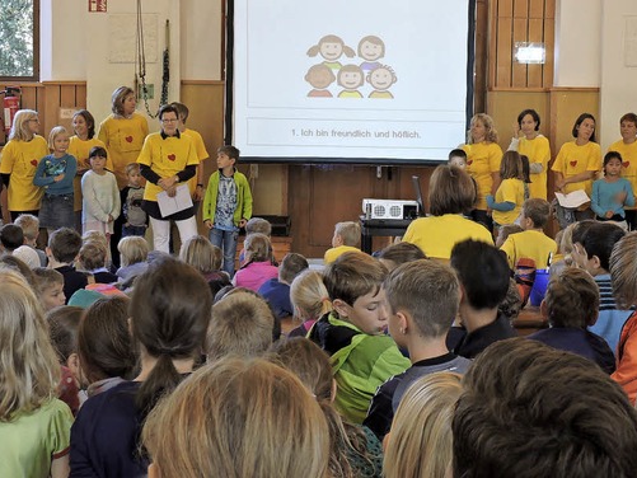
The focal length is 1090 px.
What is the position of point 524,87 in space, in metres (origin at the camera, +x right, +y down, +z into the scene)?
(1.99, -1.47, 10.58)

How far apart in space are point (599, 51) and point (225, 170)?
12.7 ft

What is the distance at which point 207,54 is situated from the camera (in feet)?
34.6

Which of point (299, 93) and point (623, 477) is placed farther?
point (299, 93)

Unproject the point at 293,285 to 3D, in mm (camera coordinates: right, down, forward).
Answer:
(-98, 179, 4190)

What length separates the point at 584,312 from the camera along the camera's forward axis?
360 cm

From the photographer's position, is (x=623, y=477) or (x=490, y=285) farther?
(x=490, y=285)

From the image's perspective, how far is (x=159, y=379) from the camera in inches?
93.0

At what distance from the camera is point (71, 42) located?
10482 millimetres

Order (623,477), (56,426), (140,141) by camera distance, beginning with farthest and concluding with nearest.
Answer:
(140,141) > (56,426) > (623,477)

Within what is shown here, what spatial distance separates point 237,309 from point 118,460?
34.7 inches

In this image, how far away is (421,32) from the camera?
10391mm

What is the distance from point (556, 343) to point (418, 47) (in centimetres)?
720

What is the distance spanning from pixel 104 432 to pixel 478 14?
29.7 feet

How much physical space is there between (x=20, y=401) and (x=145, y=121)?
775cm

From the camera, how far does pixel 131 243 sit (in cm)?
606

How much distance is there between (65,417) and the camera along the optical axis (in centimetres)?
251

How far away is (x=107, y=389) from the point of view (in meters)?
2.50

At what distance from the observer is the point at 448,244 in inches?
190

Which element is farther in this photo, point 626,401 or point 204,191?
point 204,191

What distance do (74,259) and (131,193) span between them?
3.82 m

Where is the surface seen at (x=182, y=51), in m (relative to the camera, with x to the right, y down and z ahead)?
(-1.31, -1.81, 10.48)

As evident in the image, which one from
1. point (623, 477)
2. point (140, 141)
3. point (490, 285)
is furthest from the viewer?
point (140, 141)
